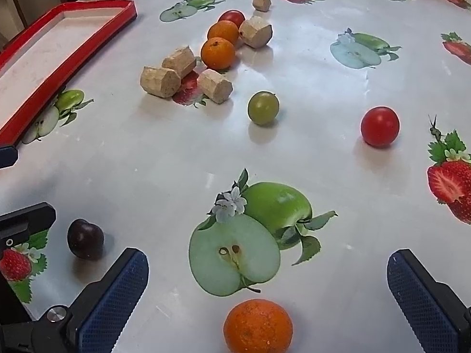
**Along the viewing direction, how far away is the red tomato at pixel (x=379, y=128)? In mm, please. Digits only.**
216

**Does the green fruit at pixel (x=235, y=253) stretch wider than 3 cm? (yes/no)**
yes

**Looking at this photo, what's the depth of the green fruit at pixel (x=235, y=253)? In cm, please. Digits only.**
18.4

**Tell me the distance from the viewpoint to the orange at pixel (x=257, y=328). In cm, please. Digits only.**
12.9

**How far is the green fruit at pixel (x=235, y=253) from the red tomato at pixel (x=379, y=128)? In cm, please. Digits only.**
14.1

